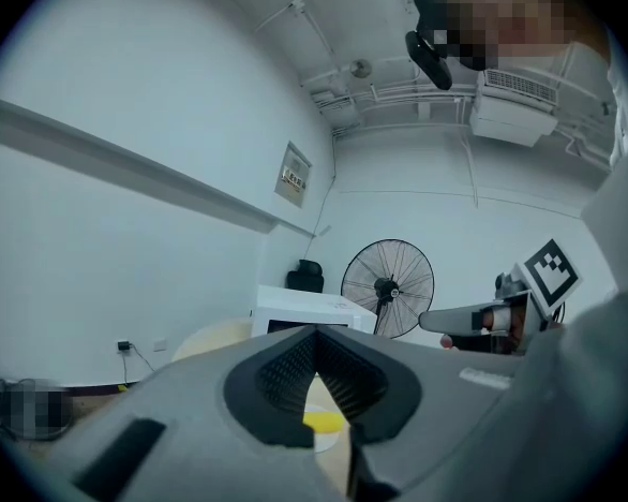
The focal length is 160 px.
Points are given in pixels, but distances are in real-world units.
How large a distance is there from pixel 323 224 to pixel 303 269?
2.217ft

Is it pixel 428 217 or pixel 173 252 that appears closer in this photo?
pixel 173 252

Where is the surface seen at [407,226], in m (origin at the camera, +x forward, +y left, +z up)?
(1.628, -1.029, 0.262)

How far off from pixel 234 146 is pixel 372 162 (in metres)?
1.694

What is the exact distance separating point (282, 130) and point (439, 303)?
2252mm

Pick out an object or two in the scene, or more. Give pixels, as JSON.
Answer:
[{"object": "corn cob", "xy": [324, 418]}]

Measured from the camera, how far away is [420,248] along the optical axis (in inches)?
60.44

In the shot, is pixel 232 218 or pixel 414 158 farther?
pixel 414 158

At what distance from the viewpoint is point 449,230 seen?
1408 mm

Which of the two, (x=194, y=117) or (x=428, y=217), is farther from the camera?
(x=428, y=217)

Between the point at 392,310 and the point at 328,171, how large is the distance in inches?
72.11

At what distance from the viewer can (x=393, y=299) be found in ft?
3.868

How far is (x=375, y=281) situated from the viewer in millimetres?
1185

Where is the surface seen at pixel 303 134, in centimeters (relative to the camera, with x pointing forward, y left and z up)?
(151.0, 10.5, 125.1)

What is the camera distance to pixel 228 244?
3.870 feet

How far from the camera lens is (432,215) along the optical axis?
1.511m

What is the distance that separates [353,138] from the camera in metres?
2.042

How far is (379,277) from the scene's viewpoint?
46.22 inches
